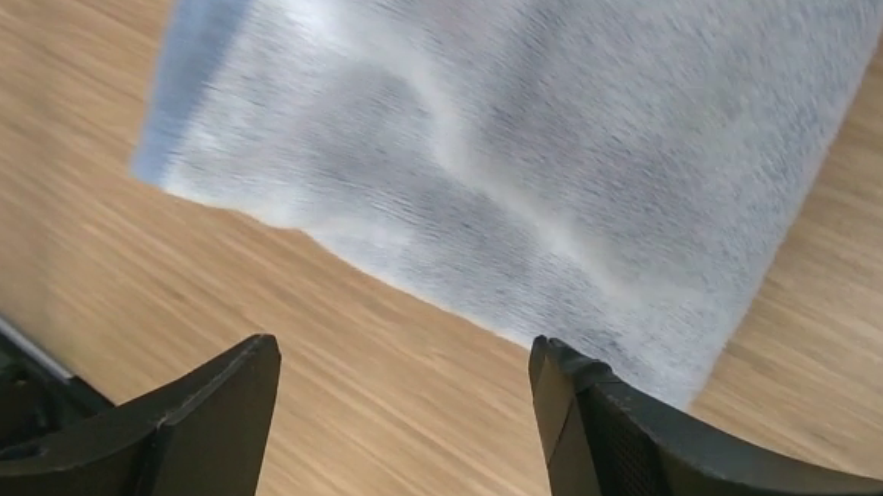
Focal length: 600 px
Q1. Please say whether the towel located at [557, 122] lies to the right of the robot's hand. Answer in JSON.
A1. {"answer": true}

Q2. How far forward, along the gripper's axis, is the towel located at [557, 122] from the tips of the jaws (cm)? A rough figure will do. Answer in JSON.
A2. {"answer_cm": 9}

